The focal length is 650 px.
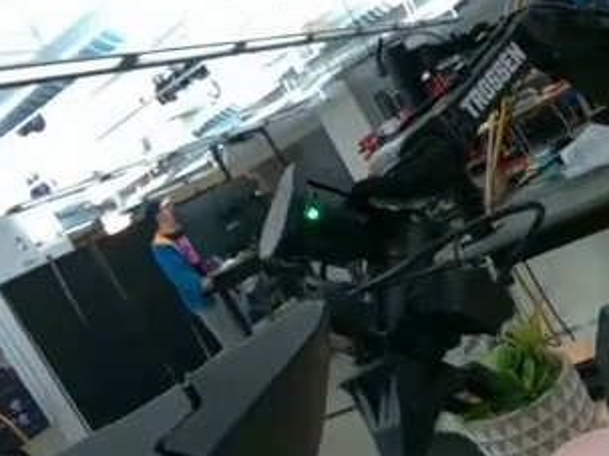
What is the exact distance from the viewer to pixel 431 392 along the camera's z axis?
16.88 inches

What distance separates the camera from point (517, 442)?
611mm

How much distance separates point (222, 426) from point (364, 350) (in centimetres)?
36.5

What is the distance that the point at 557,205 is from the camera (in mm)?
1063

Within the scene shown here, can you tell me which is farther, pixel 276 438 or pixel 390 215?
pixel 390 215

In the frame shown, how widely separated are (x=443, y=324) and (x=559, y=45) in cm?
29.5

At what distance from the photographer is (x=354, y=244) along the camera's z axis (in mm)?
473

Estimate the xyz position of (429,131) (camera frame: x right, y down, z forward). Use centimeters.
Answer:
(9.8, -7.5, 49.5)

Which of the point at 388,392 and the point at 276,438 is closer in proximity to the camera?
the point at 276,438

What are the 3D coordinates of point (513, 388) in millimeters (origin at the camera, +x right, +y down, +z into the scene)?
(207, 159, 621)

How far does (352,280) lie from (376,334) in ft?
0.159

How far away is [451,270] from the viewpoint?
0.419 metres

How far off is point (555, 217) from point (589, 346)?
0.284 m

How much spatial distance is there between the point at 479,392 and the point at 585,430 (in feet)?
0.751

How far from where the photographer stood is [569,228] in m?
1.030

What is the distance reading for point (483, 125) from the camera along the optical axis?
53.7cm

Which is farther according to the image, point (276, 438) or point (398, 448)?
point (398, 448)

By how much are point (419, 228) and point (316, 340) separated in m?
0.405

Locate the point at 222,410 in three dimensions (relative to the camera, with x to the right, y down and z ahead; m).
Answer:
(-0.008, 0.019, 0.071)

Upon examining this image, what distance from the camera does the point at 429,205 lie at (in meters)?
0.494

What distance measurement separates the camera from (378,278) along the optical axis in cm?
44.1
